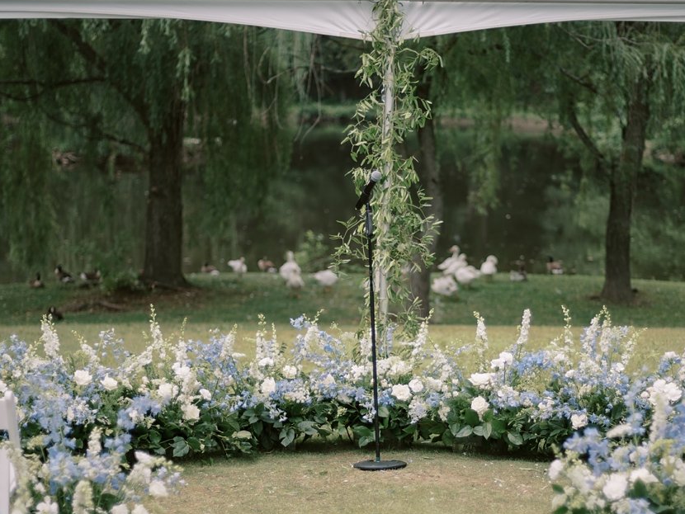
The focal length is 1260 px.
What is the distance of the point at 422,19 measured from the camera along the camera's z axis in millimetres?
7797

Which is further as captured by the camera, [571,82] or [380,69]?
[571,82]

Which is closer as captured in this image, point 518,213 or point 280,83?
point 280,83

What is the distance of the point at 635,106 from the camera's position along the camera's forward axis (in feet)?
46.2

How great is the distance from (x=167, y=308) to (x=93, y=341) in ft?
8.63

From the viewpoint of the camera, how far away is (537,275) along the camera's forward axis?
1754 centimetres

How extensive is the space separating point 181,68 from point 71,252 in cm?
668

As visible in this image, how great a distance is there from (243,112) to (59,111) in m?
2.37

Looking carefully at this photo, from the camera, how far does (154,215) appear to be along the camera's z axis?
1514 cm

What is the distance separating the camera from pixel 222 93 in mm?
13920

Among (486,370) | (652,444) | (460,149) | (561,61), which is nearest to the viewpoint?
(652,444)

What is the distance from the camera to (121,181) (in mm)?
22766

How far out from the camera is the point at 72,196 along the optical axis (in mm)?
21133

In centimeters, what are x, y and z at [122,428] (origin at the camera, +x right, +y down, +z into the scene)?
(-104, 81, 595)

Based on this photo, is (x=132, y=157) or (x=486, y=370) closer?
(x=486, y=370)

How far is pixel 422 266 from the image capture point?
9554 millimetres

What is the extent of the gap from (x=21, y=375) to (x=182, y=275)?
29.6 ft

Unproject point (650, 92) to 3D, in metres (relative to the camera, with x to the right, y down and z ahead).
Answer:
(3.26, -1.74, 13.41)

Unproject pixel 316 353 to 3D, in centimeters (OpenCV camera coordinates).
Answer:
(-15, 57, 745)

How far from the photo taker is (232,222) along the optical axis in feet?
60.4

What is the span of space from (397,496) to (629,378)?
154 cm

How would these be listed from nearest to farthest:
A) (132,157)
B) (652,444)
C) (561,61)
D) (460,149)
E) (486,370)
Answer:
(652,444), (486,370), (561,61), (132,157), (460,149)

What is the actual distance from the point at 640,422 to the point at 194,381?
2.68 m
